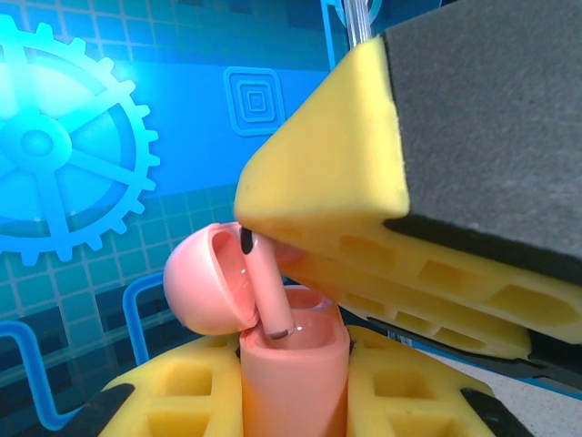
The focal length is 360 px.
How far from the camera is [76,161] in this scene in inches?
17.66

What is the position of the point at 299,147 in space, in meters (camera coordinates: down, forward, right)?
(-0.012, 0.059, 0.001)

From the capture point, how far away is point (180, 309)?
68 mm

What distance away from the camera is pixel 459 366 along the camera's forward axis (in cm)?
65.6

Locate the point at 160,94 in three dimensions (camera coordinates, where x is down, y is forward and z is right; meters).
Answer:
(-0.181, 0.515, -0.191)

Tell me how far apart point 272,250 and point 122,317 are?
484 millimetres

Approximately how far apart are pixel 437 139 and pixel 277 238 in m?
0.033

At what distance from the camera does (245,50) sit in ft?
1.979

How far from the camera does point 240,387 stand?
0.063 m

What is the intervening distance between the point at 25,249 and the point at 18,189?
0.233ft

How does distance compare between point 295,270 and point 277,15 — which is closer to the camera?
point 295,270

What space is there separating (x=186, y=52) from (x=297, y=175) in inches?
22.27

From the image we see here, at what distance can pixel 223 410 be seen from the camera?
5.6 cm

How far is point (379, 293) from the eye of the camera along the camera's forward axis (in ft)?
0.246

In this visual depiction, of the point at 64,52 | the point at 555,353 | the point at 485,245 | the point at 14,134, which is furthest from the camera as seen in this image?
the point at 64,52

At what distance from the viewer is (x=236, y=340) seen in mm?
76

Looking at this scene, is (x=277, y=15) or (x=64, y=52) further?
(x=277, y=15)

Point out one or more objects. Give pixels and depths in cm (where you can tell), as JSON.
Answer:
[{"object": "open coral charging case", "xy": [296, 350]}, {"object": "coral earbud", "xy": [270, 301], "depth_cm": 6.7}]
